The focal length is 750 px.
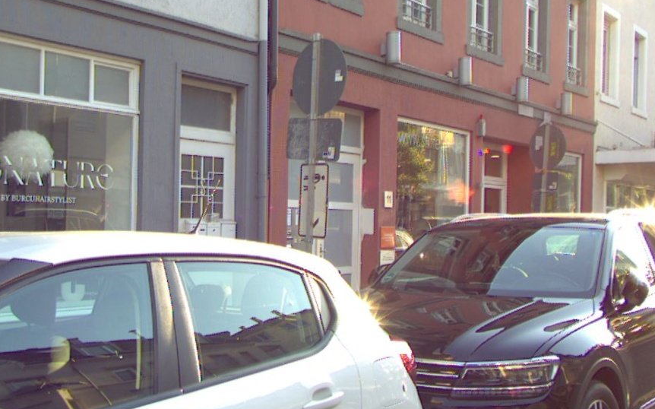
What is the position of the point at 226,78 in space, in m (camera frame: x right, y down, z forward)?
(-1.18, -1.40, 8.70)

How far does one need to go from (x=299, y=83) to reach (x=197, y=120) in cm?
336

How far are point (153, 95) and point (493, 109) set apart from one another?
8195 millimetres

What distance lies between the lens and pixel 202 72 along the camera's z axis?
27.5 feet

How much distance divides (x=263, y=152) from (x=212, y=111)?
0.89 m

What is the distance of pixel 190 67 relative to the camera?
26.8 feet

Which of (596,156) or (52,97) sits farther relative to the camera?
(596,156)

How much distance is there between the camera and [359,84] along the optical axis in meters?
10.9

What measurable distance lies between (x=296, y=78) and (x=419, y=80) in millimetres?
6215

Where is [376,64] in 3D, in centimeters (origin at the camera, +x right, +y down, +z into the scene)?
(64, -191, 1120)

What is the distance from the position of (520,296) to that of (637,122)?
1821 centimetres

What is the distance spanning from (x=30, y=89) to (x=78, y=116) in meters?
2.18

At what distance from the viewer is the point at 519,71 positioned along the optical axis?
15391 mm

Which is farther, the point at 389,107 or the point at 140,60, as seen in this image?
the point at 389,107

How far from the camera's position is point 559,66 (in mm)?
17099

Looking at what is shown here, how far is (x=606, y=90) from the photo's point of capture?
1943 cm

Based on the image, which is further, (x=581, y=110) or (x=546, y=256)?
(x=581, y=110)

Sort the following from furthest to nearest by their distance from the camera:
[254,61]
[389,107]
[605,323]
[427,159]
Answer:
[427,159], [389,107], [254,61], [605,323]

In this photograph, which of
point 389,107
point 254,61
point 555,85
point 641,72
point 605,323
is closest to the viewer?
point 605,323

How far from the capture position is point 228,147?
8.97m

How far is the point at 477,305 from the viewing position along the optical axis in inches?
178

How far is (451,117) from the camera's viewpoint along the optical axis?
13.2 meters

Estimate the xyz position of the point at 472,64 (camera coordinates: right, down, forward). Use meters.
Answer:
(2.28, -2.20, 13.23)
